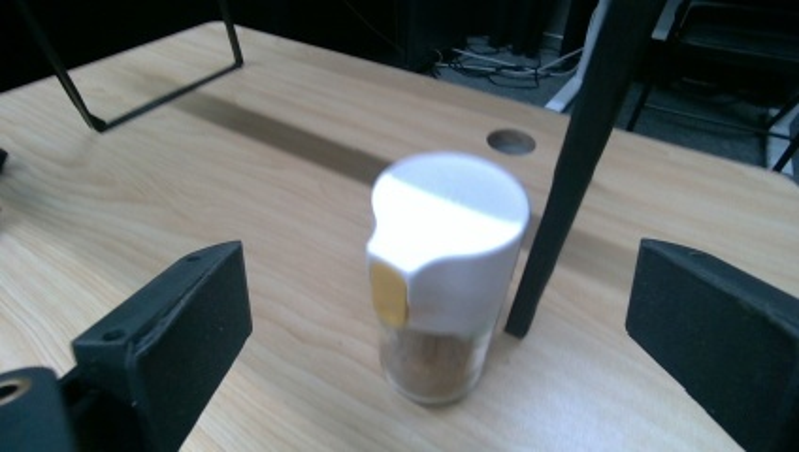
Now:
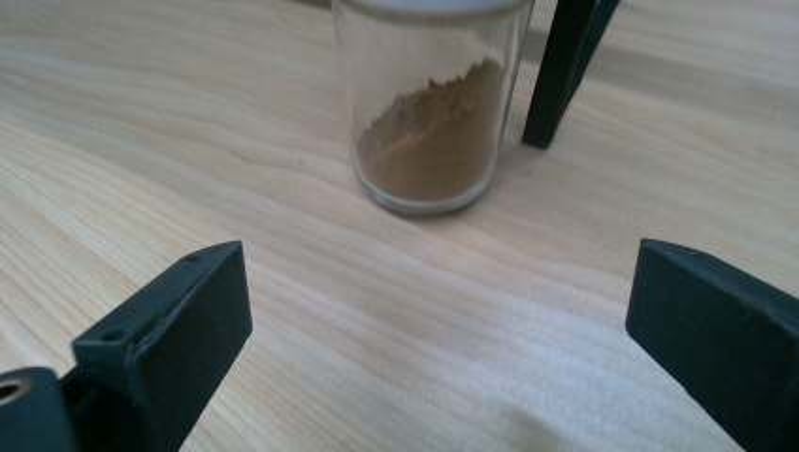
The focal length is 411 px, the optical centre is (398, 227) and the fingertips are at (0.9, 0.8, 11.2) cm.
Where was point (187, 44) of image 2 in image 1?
[250, 215]
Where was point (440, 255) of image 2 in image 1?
[440, 436]
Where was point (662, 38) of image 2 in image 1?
[621, 222]
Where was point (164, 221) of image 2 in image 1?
[242, 394]
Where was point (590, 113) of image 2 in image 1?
[558, 302]
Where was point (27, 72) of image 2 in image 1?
[131, 240]
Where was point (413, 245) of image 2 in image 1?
[421, 426]
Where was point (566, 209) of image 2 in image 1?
[533, 398]
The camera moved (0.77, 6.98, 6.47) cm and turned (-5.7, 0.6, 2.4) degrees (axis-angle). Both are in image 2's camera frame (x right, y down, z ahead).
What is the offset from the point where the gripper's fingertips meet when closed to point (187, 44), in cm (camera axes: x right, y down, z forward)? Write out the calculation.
In image 1: (250, 215)
Lens distortion: small
Without the rotation = (250, 215) rotated by (5.7, -0.6, -2.4) degrees = (243, 180)
Parallax in y = 180 − 44 = 136 px
Pixels from centre = 180 − 227 = -47 px
Depth = (focal length × move down − pixels from centre × move ahead) / parallax = (411 × 6.98 − (-47) × 6.47) / 136 = (2868.78 − (-304.09)) / 136 = 3172.87 / 136 = 23.3 cm
Right of the camera ≈ -12.1 cm
Down from the camera ≈ -10.5 cm
Offset = (right, down, depth) − fingertips = (-12.1, -10.5, 23.3) − (0.9, 0.8, 11.2) = (-13.0, -11.3, 12.1) cm
If I closed now, would that point be between the fingertips? no
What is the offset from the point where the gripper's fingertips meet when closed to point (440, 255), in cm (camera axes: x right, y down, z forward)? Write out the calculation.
In image 1: (440, 436)
Lens distortion: small
Without the rotation = (440, 436) rotated by (5.7, -0.6, -2.4) degrees = (441, 385)
Parallax in y = 385 − 255 = 130 px
Pixels from centre = 385 − 227 = 158 px
Depth = (focal length × move down − pixels from centre × move ahead) / parallax = (411 × 6.98 − 158 × 6.47) / 130 = (2868.78 − 1022.26) / 130 = 1846.52 / 130 = 14.2 cm
Right of the camera = (x − centre x) × depth / focal length = (440 − 398) × 14.2 / 411 = 1.5 cm
Down from the camera = (y − centre y) × depth / focal length = (255 − 227) × 14.2 / 411 = 1.0 cm
Offset = (right, down, depth) − fingertips = (1.5, 1.0, 14.2) − (0.9, 0.8, 11.2) = (0.6, 0.2, 3.0) cm
If I closed now, would that point be between the fingertips? no
